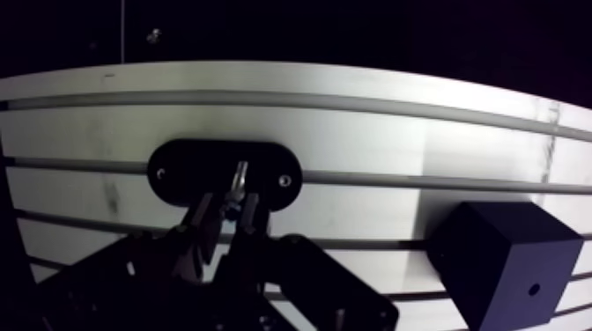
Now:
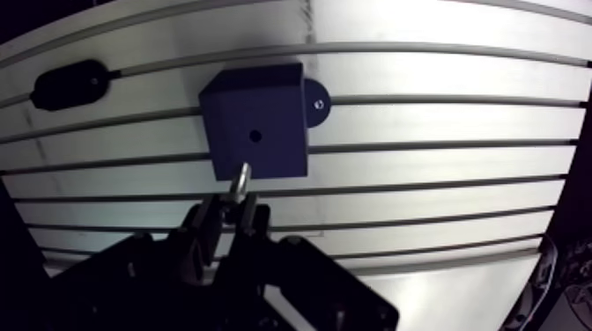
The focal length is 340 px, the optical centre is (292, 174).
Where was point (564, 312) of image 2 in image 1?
out of view
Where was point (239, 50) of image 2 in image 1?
[484, 180]
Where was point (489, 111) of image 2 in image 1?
out of view
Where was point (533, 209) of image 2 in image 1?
out of view
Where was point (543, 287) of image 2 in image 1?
out of view
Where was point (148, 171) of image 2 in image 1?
hidden
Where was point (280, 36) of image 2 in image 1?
[525, 172]
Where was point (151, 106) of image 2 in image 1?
[359, 231]
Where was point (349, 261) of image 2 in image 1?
out of view
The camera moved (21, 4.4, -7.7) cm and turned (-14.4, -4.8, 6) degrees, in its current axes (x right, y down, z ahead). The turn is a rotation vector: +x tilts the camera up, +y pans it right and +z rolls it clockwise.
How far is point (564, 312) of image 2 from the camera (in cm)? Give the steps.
In image 1: out of view, so can't triangulate
Estimated depth: about 174.1 cm
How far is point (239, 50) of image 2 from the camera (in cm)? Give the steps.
In image 1: (484, 180)
Lens distortion: too large to triangulate
Estimated depth: about 28.5 cm
